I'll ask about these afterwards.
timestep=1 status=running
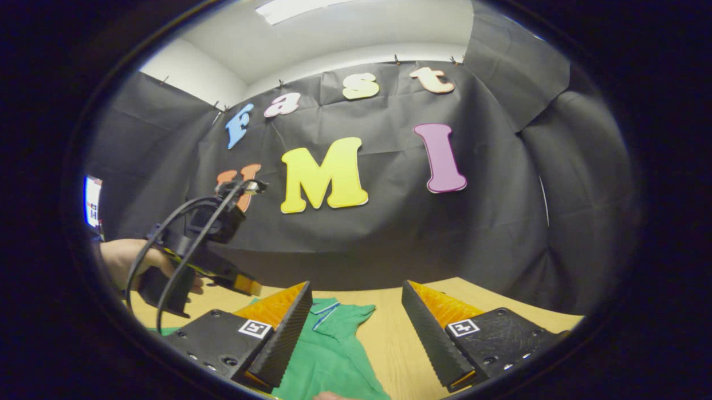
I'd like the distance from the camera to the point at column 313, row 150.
29.3 inches.
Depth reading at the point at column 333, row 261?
24.1 inches.
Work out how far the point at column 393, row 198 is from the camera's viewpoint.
23.9 inches.
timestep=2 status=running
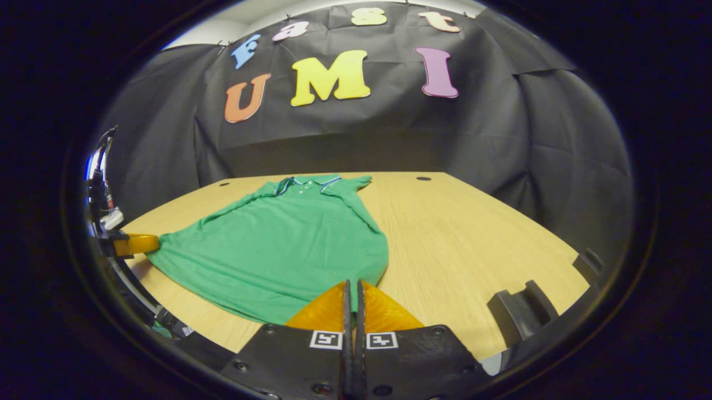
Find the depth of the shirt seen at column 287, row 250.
9.8 inches.
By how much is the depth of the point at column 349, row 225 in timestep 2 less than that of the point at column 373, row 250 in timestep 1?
10.8 inches.
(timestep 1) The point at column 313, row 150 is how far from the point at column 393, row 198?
16.1 inches.
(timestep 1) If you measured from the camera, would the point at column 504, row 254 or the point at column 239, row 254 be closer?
The point at column 504, row 254.
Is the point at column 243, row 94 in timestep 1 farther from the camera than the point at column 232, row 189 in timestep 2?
Yes.
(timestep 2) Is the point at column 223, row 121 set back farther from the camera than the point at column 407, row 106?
Yes.
